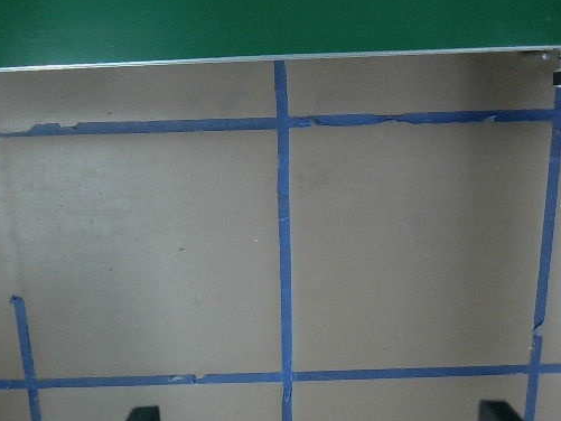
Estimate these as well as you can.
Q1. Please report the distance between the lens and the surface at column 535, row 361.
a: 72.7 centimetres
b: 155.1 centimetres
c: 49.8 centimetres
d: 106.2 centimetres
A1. c

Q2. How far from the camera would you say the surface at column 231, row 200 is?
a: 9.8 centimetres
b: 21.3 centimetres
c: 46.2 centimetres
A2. c

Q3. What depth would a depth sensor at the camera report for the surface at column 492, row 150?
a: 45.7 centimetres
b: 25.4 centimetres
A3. a

